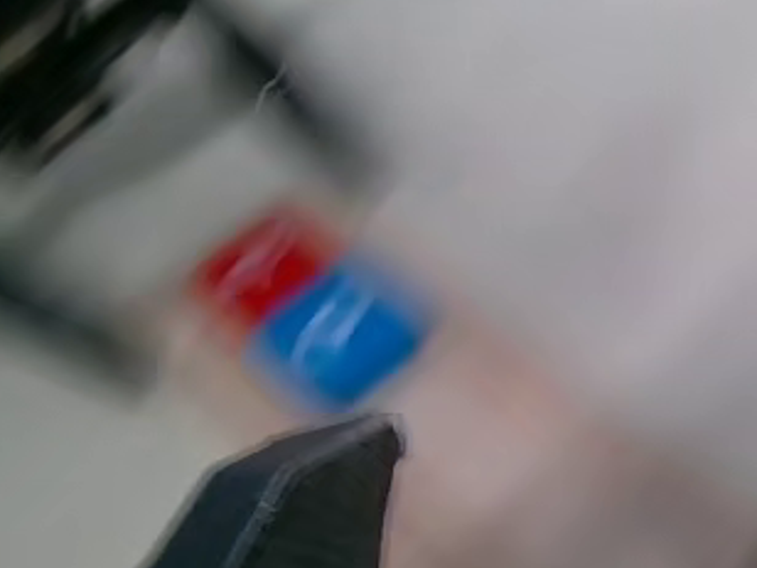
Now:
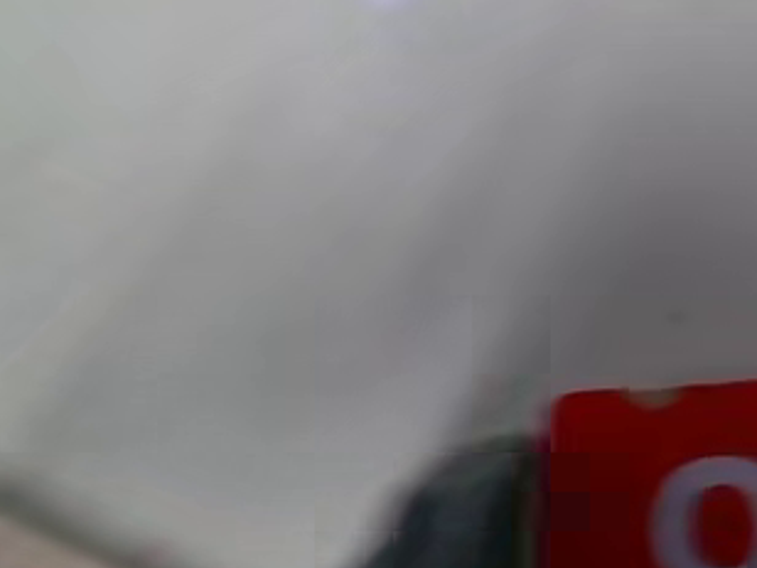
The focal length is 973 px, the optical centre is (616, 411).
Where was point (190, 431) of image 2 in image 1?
[702, 394]
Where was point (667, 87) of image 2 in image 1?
out of view
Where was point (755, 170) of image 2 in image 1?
out of view
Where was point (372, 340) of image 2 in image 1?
out of view
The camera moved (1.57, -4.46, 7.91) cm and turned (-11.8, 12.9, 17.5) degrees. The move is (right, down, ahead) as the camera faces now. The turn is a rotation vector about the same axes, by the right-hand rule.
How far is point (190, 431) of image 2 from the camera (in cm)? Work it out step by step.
In image 1: (702, 394)
Lens distortion: small
Corrected for the turn = (702, 394) rotated by (11.8, -12.9, -17.5) degrees = (443, 199)
Parallax in x = 443 - 190 = 253 px
Pixels from centre = 443 - 616 = -173 px
Depth = (focal length · move right - pixels from centre · move ahead) / parallax = (973 · 1.57 - (-173) · 7.91) / 253 = (1527.61 - (-1368.43)) / 253 = 2896.04 / 253 = 11.4 cm
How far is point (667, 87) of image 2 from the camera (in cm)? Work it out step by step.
In image 1: out of view, so can't triangulate
Depth by eye ≈ 12.6 cm
